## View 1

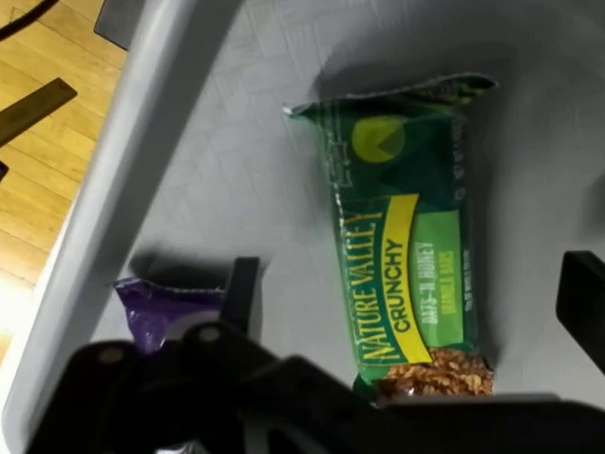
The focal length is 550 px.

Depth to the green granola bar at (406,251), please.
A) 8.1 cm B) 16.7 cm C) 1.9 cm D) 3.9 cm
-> B
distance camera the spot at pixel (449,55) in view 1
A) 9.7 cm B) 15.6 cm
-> B
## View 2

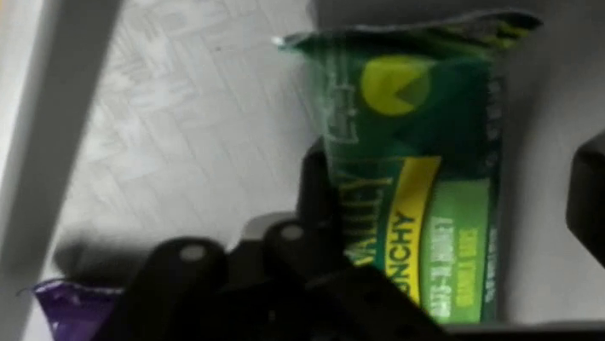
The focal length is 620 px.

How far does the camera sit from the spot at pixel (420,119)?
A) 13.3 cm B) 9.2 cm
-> A
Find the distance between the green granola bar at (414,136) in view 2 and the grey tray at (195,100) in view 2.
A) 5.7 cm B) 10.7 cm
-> A
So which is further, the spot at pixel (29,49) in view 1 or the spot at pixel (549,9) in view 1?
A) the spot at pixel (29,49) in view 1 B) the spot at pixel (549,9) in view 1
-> A
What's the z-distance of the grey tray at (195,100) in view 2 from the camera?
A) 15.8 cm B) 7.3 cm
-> A
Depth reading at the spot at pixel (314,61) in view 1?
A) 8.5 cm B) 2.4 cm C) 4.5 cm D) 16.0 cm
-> D
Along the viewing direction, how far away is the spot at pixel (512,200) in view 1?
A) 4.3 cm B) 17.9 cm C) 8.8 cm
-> B
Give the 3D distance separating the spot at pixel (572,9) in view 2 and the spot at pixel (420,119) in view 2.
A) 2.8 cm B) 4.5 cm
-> B
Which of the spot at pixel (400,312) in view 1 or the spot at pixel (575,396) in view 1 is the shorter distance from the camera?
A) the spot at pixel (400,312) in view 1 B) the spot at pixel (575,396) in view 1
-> A
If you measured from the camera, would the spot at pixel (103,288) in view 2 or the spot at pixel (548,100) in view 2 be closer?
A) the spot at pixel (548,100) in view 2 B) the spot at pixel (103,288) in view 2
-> A
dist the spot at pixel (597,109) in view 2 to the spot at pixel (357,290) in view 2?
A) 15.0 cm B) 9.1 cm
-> B
